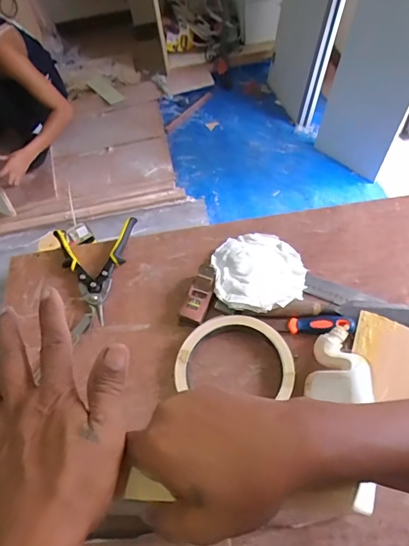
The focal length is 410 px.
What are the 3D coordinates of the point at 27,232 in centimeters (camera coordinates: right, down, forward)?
(-80.8, -18.6, 189.0)

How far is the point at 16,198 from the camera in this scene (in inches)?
75.87

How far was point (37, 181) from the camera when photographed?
1.950 m

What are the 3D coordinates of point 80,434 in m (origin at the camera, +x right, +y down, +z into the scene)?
(-0.074, 0.096, 0.246)

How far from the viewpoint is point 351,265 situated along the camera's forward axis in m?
0.753

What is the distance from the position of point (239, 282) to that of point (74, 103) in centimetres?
208.1

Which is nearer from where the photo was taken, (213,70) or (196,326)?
(196,326)

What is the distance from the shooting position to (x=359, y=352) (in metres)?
0.665

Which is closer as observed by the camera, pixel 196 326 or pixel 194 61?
pixel 196 326

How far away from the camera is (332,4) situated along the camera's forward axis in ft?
7.120

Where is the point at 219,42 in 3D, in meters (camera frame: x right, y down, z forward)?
(0.088, -1.324, 2.376)

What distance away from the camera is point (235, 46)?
7.904 ft

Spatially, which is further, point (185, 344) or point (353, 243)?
point (353, 243)

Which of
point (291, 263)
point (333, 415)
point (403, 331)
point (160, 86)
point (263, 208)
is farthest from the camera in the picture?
point (160, 86)

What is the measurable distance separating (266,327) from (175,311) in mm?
167

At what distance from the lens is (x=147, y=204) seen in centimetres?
196.8

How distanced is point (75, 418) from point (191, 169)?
1895 millimetres

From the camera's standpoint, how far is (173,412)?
0.261 m

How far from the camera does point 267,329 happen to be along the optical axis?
0.684 meters

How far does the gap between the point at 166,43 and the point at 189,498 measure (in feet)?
8.604

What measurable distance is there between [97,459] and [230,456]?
0.078m

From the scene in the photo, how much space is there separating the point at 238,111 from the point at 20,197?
4.042ft

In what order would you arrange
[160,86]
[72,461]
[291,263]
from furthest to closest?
[160,86]
[291,263]
[72,461]
